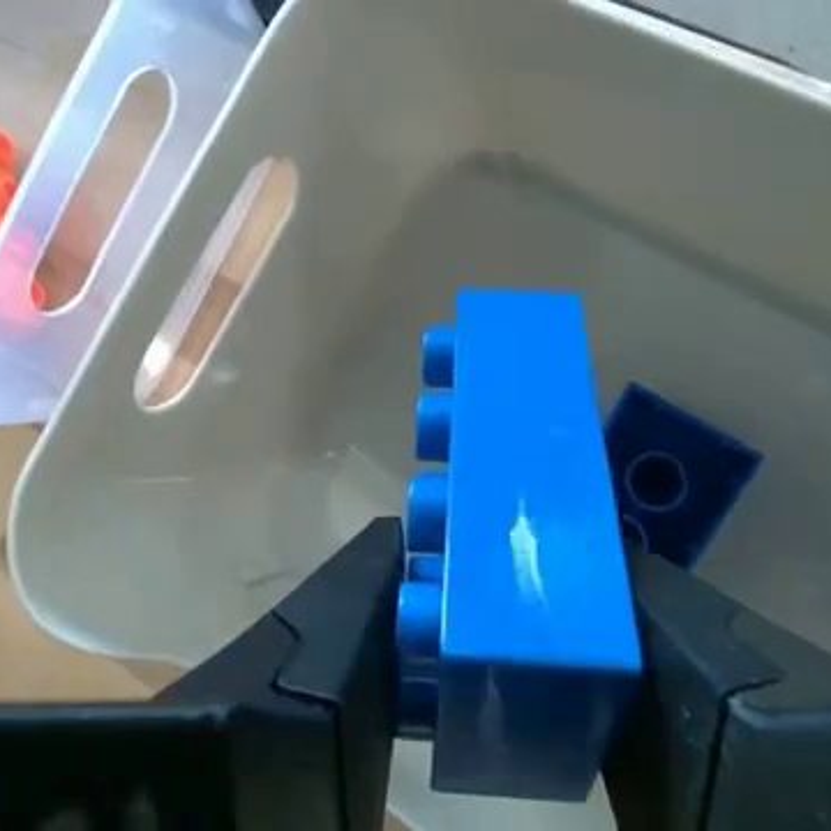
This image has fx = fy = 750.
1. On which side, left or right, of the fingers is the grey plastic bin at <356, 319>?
left
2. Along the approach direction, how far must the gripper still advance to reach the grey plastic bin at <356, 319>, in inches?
about 4.3 inches
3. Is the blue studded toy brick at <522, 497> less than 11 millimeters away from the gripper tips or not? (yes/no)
no
